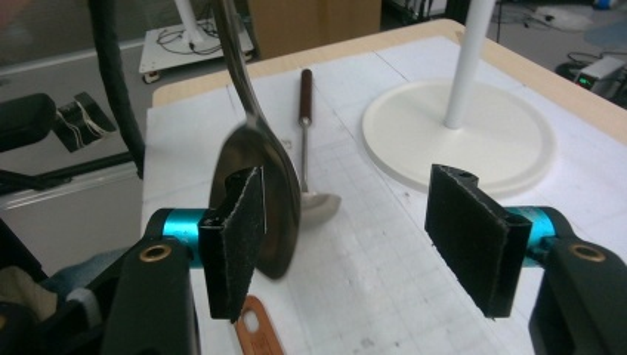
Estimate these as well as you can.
**How far away does point [169, 45] sit from the point where this was shot?**
2051 mm

**In this picture, how far from the camera is point [235, 96]?**
478 mm

**What's the depth of point [578, 122] in this frame?**
372 mm

